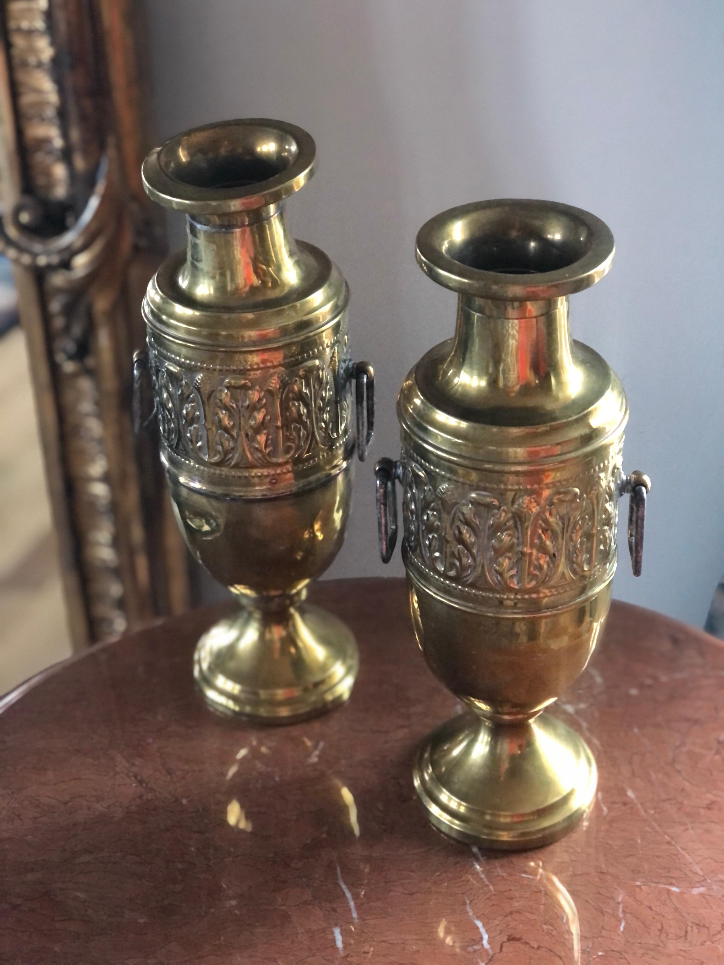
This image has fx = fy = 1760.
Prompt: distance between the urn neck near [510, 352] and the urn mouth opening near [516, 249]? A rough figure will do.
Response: ~61 mm.

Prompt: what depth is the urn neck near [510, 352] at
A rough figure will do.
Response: ~733 mm.

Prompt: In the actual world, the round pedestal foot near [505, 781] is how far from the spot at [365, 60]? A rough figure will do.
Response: ~394 mm.

